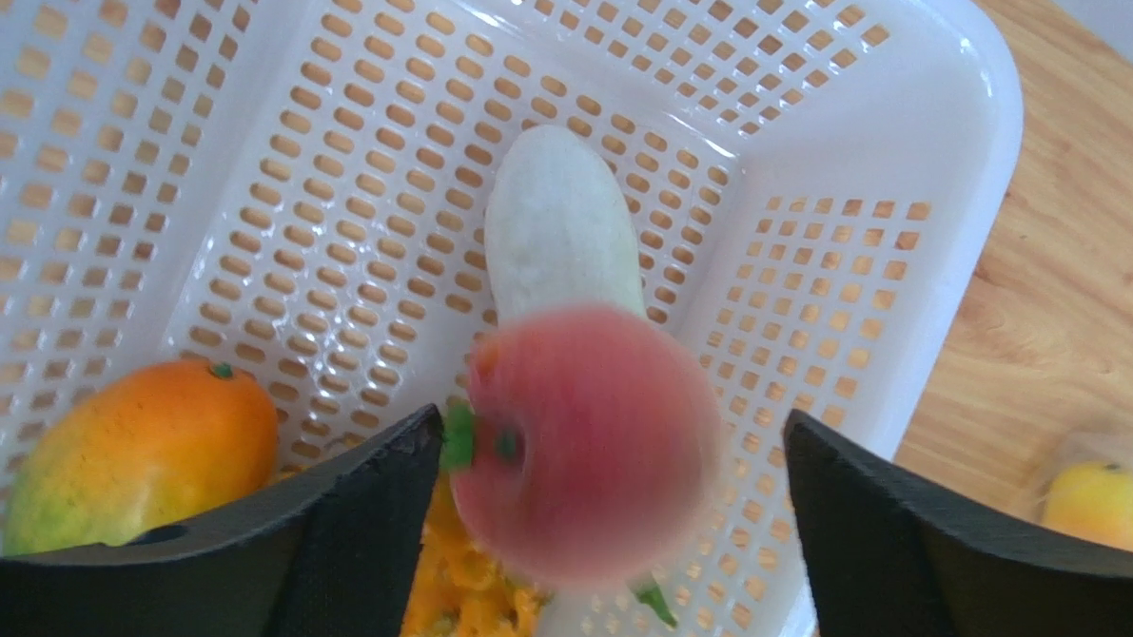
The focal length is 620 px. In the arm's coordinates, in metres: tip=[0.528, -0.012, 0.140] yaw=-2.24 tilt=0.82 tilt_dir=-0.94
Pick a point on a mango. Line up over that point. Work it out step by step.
Mango: pixel (141, 445)
Where the gripper would land: (537, 364)
Offset right in the image ≈ -0.128 m
Offset up in the image ≈ -0.016 m
Image right, in the arm's axes = (cos(yaw), sin(yaw)) = (cos(-2.24), sin(-2.24)) = (-0.620, -0.784)
Image up, in the arm's axes = (-sin(yaw), cos(yaw)) = (0.784, -0.620)
Move = offset right × image right + offset up × image up = -0.128 × (-0.620, -0.784) + (-0.016) × (0.784, -0.620) = (0.067, 0.110) m
Target = tip + move = (0.528, -0.012) + (0.067, 0.110) = (0.595, 0.098) m
Length of the move = √(0.067² + 0.110²) = 0.129 m
Lined up before the move (within 0.02 m)? 0.129 ≥ 0.02, so no
